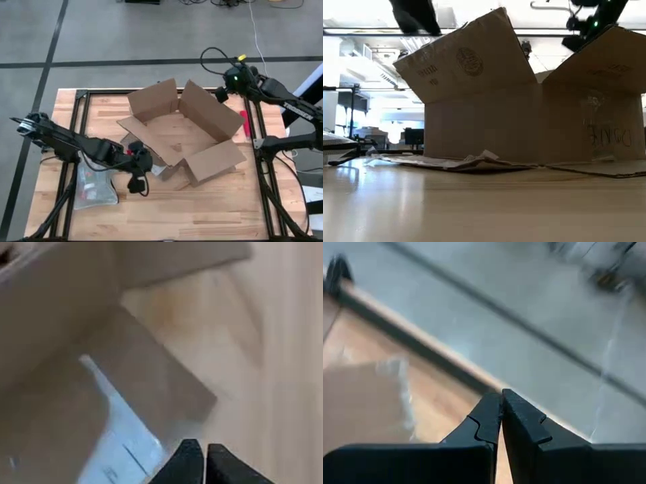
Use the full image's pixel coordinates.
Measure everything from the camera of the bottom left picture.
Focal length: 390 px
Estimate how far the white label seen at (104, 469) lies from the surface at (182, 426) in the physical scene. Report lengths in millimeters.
63 mm
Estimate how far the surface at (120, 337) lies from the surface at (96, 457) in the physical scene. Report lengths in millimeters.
92 mm
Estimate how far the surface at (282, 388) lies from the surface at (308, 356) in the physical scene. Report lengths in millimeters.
34 mm
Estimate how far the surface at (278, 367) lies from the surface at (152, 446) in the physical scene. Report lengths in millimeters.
113 mm
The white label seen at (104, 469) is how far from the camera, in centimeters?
26.6 cm
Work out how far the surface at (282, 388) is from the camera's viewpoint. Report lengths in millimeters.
287 mm
